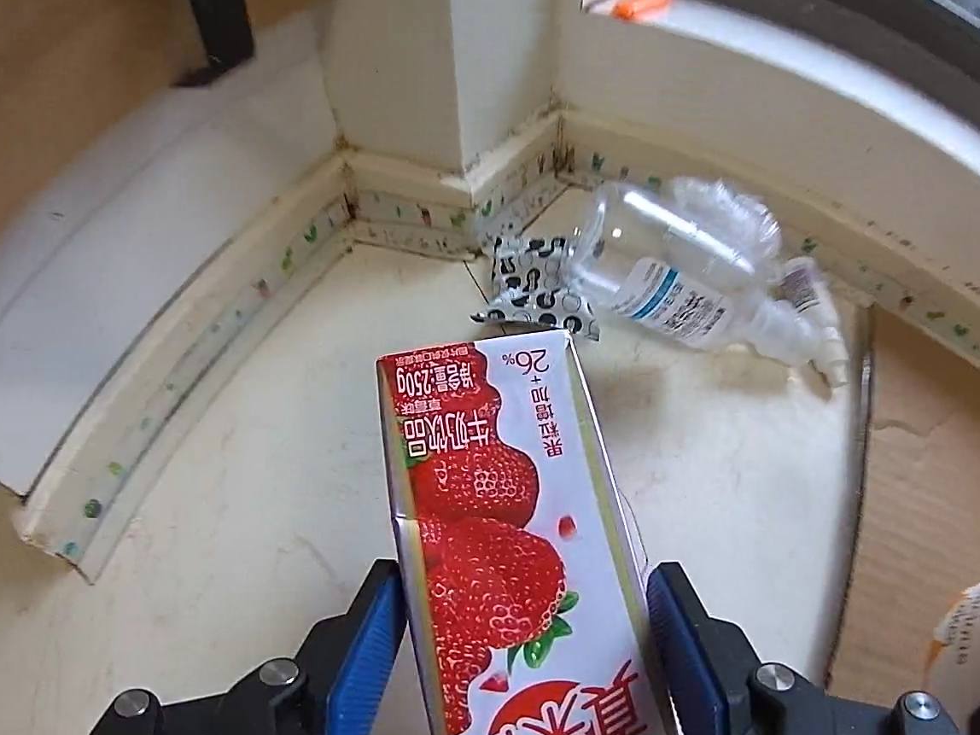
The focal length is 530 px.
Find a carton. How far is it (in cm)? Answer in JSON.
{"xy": [544, 689], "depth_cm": 9.6}
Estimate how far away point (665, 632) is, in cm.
9.8
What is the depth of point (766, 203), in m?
0.27
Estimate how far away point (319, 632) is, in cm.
8.7
